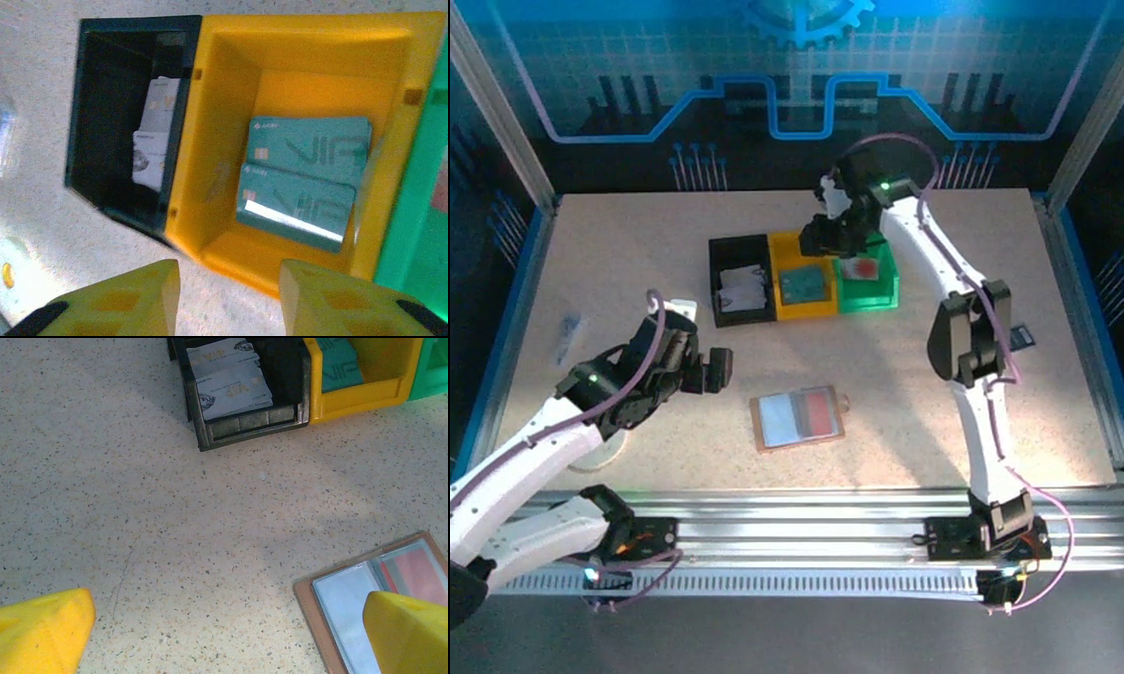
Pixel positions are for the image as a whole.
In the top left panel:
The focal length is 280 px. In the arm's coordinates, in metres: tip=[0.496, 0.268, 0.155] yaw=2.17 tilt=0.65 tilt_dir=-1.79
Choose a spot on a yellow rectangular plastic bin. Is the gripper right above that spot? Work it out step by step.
Yellow rectangular plastic bin: pixel (210, 140)
Spot straight below the gripper: (308, 216)
Error right in the picture ≈ -0.053 m
Error up in the picture ≈ 0.056 m
Picture right, in the arm's axes = (cos(yaw), sin(yaw)) = (cos(2.17), sin(2.17)) = (-0.564, 0.826)
Picture up, in the arm's axes = (-sin(yaw), cos(yaw)) = (-0.826, -0.564)
Move = error right × picture right + error up × picture up = -0.053 × (-0.564, 0.826) + 0.056 × (-0.826, -0.564) = (-0.016, -0.075) m
New position = tip + move = (0.496, 0.268) + (-0.016, -0.075) = (0.480, 0.193) m
Length of the move = √((-0.016)² + (-0.075)²) = 0.077 m
Lined up (within 0.02 m)? 0.077 ≥ 0.02, so no
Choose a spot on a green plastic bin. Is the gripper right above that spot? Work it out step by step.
Green plastic bin: pixel (413, 231)
Spot straight below the gripper: (308, 216)
Error right in the picture ≈ 0.060 m
Error up in the picture ≈ 0.008 m, after correcting for the viewing angle (in raw pixels, the point is below the landing spot)
Picture right, in the arm's axes = (cos(yaw), sin(yaw)) = (cos(2.17), sin(2.17)) = (-0.564, 0.826)
Picture up, in the arm's axes = (-sin(yaw), cos(yaw)) = (-0.826, -0.564)
Move = error right × picture right + error up × picture up = 0.060 × (-0.564, 0.826) + 0.008 × (-0.826, -0.564) = (-0.040, 0.045) m
New position = tip + move = (0.496, 0.268) + (-0.040, 0.045) = (0.456, 0.313) m
Length of the move = √((-0.040)² + 0.045²) = 0.060 m
Lined up (within 0.02 m)? 0.060 ≥ 0.02, so no
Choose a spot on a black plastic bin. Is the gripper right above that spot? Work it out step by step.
Black plastic bin: pixel (105, 126)
Spot straight below the gripper: (308, 216)
Error right in the picture ≈ -0.171 m
Error up in the picture ≈ 0.077 m
Picture right, in the arm's axes = (cos(yaw), sin(yaw)) = (cos(2.17), sin(2.17)) = (-0.564, 0.826)
Picture up, in the arm's axes = (-sin(yaw), cos(yaw)) = (-0.826, -0.564)
Move = error right × picture right + error up × picture up = -0.171 × (-0.564, 0.826) + 0.077 × (-0.826, -0.564) = (0.033, -0.185) m
New position = tip + move = (0.496, 0.268) + (0.033, -0.185) = (0.529, 0.083) m
Length of the move = √(0.033² + (-0.185)²) = 0.188 m
Lined up (within 0.02 m)? 0.188 ≥ 0.02, so no
